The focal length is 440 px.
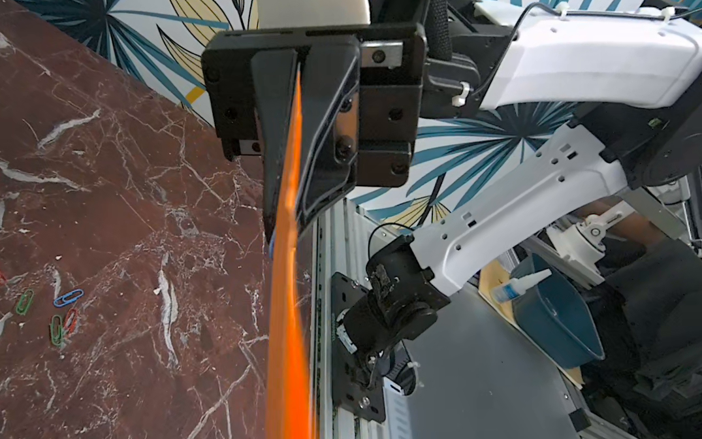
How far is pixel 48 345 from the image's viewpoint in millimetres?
325

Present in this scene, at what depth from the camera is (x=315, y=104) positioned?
171 millimetres

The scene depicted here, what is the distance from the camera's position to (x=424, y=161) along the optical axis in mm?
825

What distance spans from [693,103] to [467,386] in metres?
0.446

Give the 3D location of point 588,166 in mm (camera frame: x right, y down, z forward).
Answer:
(205, -45, 445)

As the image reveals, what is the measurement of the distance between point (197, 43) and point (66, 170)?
31.8 cm

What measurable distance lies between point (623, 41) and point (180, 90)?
603mm

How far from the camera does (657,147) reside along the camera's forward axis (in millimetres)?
424

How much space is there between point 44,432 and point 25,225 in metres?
0.189

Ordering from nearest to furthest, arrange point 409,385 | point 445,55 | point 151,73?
point 445,55
point 409,385
point 151,73

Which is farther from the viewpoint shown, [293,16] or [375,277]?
[375,277]

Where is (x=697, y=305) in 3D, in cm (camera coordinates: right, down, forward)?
(134.1, 31.8, 207.0)

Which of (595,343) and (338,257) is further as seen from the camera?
(595,343)

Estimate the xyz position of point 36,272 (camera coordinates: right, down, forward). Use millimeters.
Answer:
(-287, 46, 354)

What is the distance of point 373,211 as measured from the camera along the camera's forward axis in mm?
879

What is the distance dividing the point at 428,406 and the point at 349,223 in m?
0.311

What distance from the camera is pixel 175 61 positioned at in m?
0.681

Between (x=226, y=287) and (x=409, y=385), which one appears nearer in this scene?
(x=226, y=287)

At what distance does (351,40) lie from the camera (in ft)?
0.630

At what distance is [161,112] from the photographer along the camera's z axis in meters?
0.638

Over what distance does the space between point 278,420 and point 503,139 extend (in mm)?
808

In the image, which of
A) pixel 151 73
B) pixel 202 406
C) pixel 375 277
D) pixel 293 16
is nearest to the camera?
pixel 293 16

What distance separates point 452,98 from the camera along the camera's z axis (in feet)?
0.992
